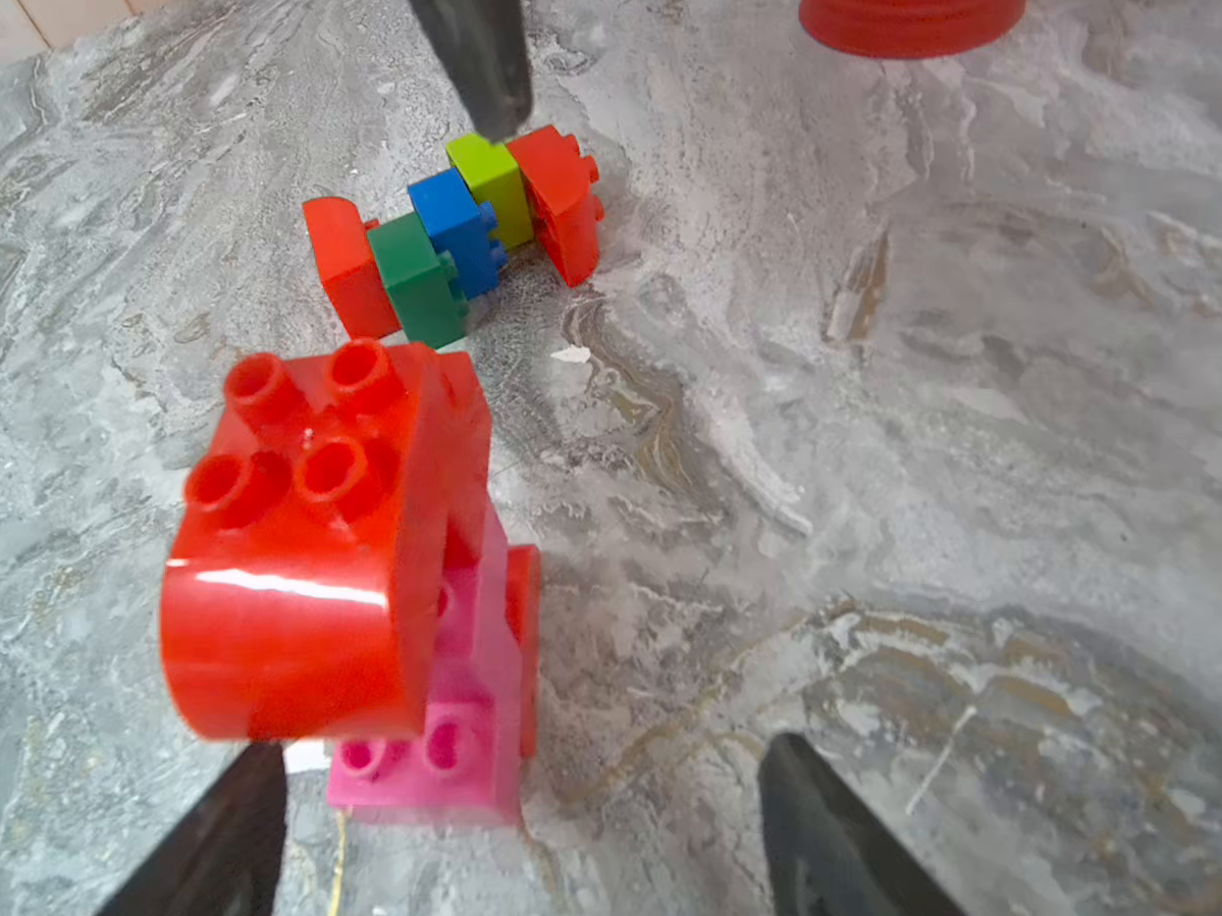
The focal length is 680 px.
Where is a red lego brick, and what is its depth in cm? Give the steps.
Location: (558, 173)
Opposite edges: (542, 128), (591, 273)
Span in the image = √((591 − 542)² + (273 − 128)²) = 153 px
Real span ≈ 5.5 cm
Distance = focal length × real span / span in the image = 680 × 5.5 / 153 = 24.4 cm
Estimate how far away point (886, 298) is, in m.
0.218
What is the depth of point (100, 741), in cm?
18.2
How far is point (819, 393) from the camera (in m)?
0.202
